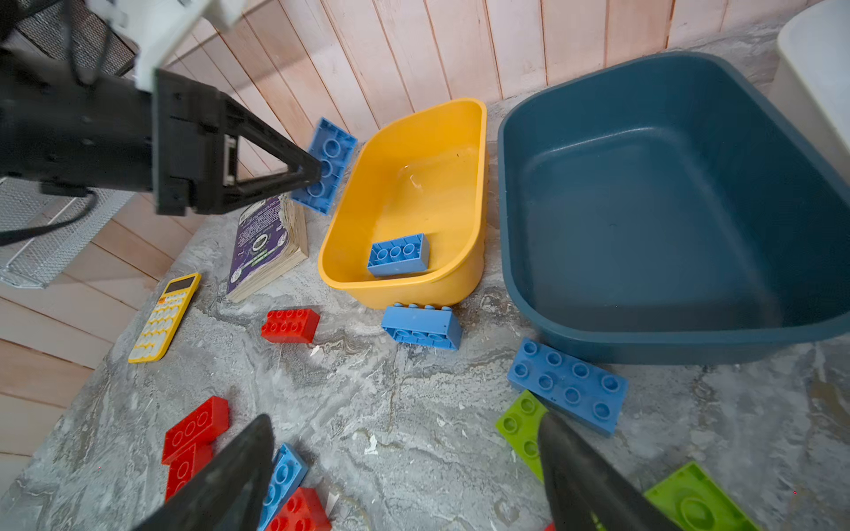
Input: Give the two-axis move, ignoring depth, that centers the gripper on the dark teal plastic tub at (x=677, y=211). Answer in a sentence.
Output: Jog 0.220 metres to the right and 0.014 metres up.
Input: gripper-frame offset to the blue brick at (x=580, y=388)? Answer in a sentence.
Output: The hand-frame displacement from the fingertips to the blue brick at (x=580, y=388) is 0.112 metres to the right, 0.063 metres down and 0.069 metres forward.
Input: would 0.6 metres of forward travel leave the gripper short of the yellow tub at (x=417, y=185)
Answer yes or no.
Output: no
